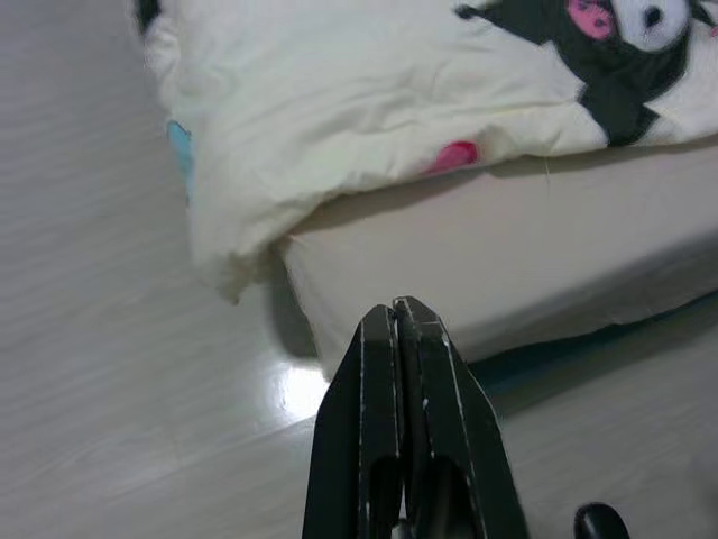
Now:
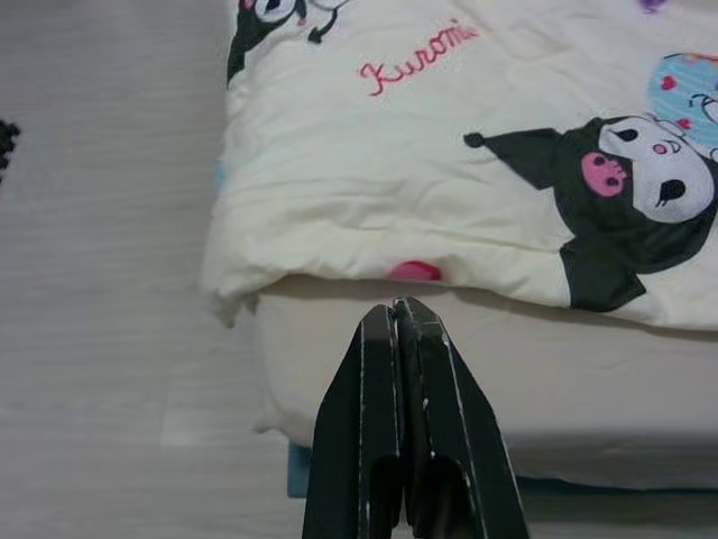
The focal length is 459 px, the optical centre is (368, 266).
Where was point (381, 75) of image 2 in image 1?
out of view
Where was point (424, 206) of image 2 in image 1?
[436, 87]
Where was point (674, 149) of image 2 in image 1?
out of view
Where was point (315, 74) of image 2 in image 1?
out of view
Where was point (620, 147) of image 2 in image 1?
out of view
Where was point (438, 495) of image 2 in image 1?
on the gripper
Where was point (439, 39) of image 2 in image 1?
out of view
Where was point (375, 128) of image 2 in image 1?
[361, 28]
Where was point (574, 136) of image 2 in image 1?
out of view
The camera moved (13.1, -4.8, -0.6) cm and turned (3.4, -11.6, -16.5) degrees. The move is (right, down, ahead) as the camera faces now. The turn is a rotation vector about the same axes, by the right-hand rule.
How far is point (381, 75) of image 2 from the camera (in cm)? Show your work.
In image 1: out of view, so can't triangulate
Depth: about 46.2 cm
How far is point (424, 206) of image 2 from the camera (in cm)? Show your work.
In image 1: (436, 87)
Lens distortion: small
Without the rotation = (436, 87) rotated by (-3.4, 11.6, 16.5) degrees = (579, 148)
Disparity in x = 579 - 424 = 155 px
Pixels from centre = 579 - 368 = 211 px
Depth = (focal length * move right - pixels from centre * move ahead) / disparity = (459 * 13.1 - 211 * (-0.6)) / 155 = (6012.9 - (-126.6)) / 155 = 6139.5 / 155 = 39.6 cm
